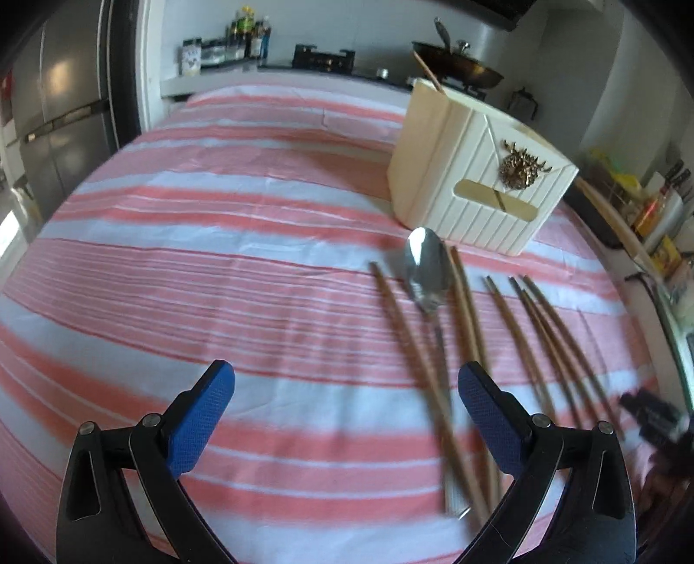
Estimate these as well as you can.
Checking: how far is point 363,78 from my camera right now?
Answer:
51.6 centimetres
Estimate how far from the lens the cream ribbed utensil holder near 473,173 is.
Answer:
18.0 centimetres
How much is the distance from point 363,78 to the cream ribbed utensil holder near 473,173?
Answer:
54.7 centimetres
Camera-to-metal spoon near 424,269 range?
Answer:
18.8 centimetres
quick check: point 358,346 or point 326,438 closer to cam?
Answer:
point 326,438
what is distance between the metal spoon near 424,269 and point 274,256
Answer:
10.8 centimetres
